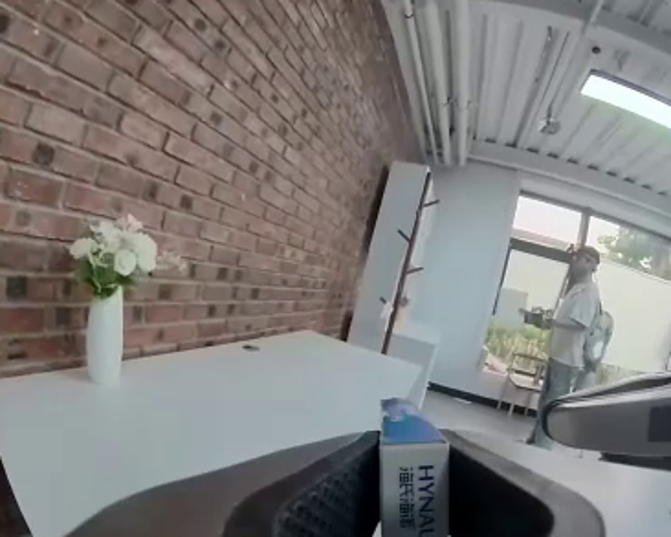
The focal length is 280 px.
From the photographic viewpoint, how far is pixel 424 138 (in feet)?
8.25

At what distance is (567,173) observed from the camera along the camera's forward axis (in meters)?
2.26

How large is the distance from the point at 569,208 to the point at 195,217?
3.55 m

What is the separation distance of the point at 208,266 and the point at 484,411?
2758 millimetres

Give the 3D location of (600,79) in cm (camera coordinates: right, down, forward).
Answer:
(135.5, -113.1, 94.9)

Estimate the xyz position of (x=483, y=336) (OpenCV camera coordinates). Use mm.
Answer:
(1504, 695, 2519)

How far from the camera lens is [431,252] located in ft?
9.21

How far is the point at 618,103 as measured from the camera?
3.268 feet

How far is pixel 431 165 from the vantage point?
291.3 centimetres

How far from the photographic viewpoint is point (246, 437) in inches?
17.66

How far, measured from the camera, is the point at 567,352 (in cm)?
140.7

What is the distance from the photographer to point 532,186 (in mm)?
2593

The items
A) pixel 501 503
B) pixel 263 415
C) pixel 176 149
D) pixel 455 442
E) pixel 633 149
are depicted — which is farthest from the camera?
pixel 633 149

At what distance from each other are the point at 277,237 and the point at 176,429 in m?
0.76

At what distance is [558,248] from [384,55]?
8.808 ft

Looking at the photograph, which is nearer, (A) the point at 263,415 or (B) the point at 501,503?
(B) the point at 501,503

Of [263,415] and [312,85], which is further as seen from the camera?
[312,85]

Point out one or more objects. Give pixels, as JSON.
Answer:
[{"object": "person", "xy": [572, 312]}]
